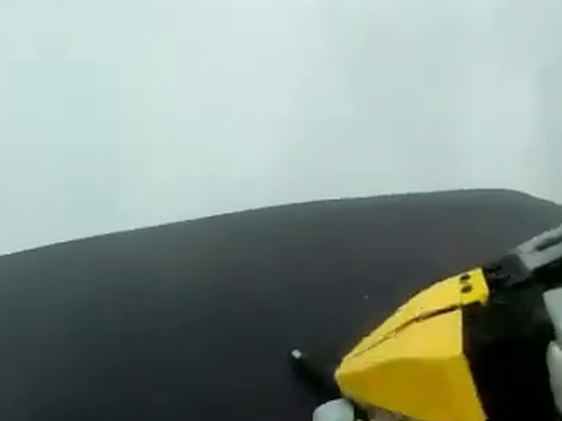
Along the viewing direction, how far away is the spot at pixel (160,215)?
Estimated at 40.9 centimetres.

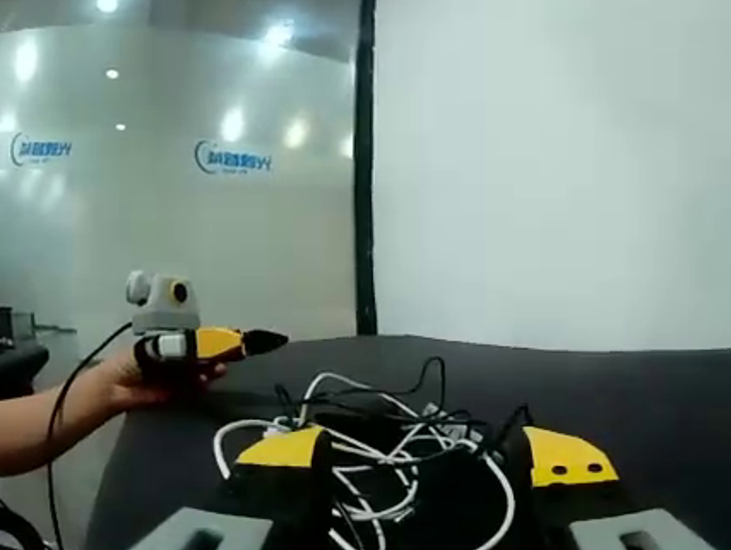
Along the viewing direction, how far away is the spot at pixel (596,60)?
Estimated at 48.4 centimetres.

